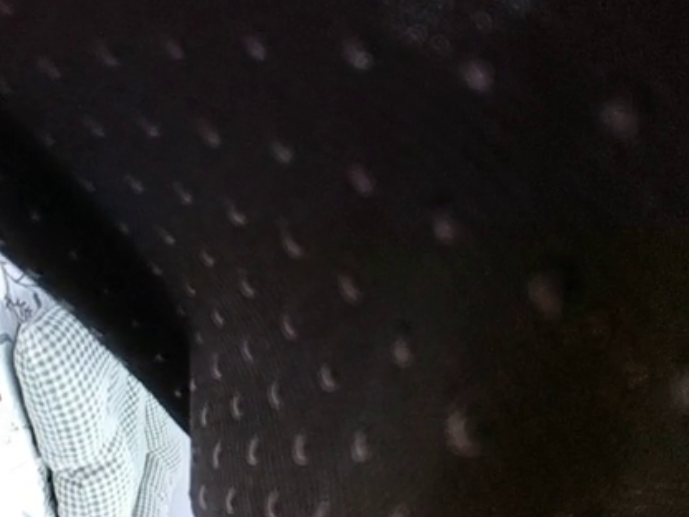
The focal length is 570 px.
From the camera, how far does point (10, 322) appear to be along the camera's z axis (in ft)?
1.018

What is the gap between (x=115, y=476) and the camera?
0.361 m

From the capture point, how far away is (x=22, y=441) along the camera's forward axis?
315 mm

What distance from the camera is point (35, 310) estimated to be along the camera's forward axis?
32.9 centimetres

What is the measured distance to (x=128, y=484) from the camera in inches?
14.88
